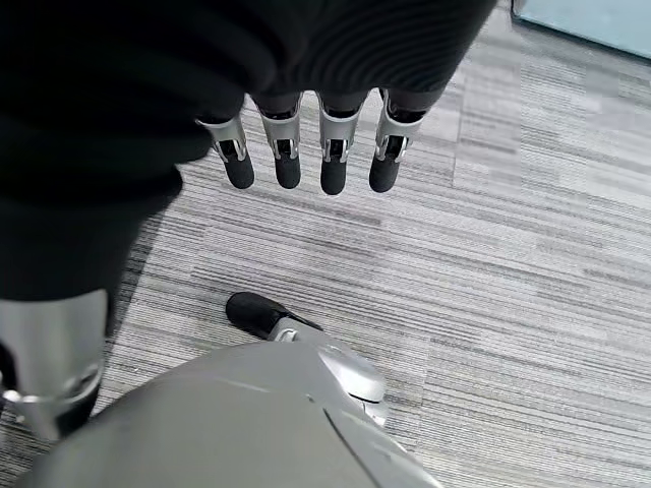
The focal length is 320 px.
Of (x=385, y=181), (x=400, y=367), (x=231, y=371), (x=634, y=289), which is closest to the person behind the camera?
(x=231, y=371)

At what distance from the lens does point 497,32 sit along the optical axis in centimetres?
73.0

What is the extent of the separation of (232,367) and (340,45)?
126mm

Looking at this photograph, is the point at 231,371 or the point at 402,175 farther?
the point at 402,175

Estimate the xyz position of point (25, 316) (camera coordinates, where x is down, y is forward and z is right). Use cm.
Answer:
(1.4, 7.6, -6.7)

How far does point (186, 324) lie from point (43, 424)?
472mm

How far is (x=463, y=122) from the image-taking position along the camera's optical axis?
0.671 meters

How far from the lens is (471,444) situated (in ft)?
1.731

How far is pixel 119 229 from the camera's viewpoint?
0.254 feet

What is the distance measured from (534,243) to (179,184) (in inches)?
27.89

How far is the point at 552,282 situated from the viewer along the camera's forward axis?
599mm

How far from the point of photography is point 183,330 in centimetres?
54.6

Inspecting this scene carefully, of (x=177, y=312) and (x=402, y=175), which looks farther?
(x=402, y=175)

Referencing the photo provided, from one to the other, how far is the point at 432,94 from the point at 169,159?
0.232ft

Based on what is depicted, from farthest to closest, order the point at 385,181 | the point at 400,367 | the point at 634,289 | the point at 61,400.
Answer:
the point at 634,289
the point at 400,367
the point at 385,181
the point at 61,400

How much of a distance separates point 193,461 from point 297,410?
1.88 inches

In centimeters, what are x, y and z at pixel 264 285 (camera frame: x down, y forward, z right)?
(4.6, 57.0, -8.0)

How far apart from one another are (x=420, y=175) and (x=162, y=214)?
0.498m

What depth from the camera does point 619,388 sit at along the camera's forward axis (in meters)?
0.558

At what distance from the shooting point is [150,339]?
54.0 centimetres

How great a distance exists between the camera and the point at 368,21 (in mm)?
62

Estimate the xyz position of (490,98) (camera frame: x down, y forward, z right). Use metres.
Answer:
(-0.343, 0.689, 0.385)

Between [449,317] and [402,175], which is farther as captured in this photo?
[402,175]
